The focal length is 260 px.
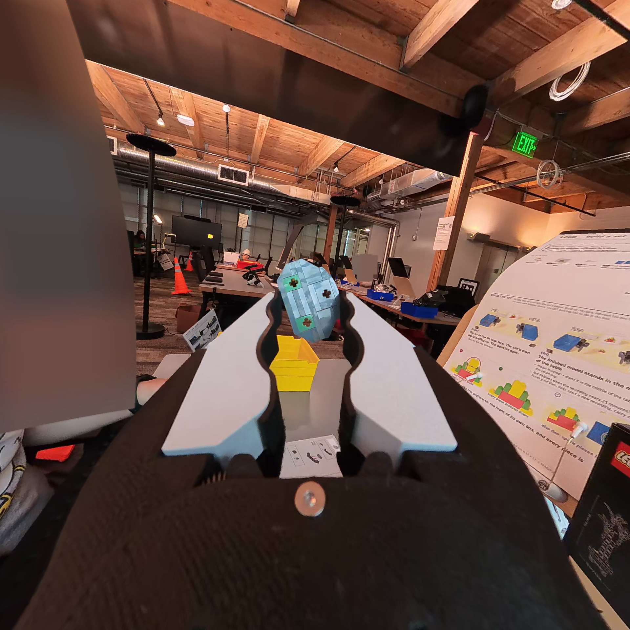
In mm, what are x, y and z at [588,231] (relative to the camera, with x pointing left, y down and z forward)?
(-520, -159, 502)

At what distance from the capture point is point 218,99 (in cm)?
242.6

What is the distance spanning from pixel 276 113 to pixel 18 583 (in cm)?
318.4

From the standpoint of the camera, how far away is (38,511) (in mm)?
363

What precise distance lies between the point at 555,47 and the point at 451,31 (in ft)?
3.196

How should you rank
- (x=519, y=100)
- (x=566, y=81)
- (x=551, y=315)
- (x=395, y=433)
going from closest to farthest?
(x=395, y=433), (x=551, y=315), (x=566, y=81), (x=519, y=100)

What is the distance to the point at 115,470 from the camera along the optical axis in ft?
0.192

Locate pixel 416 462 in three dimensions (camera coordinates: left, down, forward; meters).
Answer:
(-0.023, 0.034, 0.060)

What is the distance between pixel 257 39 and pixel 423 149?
82.05 inches

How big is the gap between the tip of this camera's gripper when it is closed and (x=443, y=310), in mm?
3421

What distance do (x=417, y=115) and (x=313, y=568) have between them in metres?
4.049

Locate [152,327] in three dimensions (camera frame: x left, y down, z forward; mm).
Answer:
(1805, 141, 2941)

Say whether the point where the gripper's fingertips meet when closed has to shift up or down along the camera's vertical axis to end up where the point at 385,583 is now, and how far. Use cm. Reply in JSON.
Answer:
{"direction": "down", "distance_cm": 5.4}

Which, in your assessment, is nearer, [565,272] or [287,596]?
[287,596]

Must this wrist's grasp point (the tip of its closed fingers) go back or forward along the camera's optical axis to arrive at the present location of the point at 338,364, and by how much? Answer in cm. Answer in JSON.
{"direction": "forward", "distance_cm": 85.6}

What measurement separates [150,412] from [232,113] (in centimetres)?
608.9

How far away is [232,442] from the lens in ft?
0.212

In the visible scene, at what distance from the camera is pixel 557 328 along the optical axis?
402 mm

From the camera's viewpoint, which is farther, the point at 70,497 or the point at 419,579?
the point at 70,497

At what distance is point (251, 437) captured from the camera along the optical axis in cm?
6.8

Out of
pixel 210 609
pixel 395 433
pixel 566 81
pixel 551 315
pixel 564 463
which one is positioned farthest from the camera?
pixel 566 81

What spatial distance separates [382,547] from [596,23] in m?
4.028

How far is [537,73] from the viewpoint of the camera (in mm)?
2639

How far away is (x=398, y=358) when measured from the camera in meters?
0.089

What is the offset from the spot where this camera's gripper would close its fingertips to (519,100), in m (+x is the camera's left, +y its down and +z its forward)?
(-2.511, -2.613, 3.089)

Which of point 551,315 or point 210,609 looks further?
point 551,315

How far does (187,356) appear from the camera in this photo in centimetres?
86.6
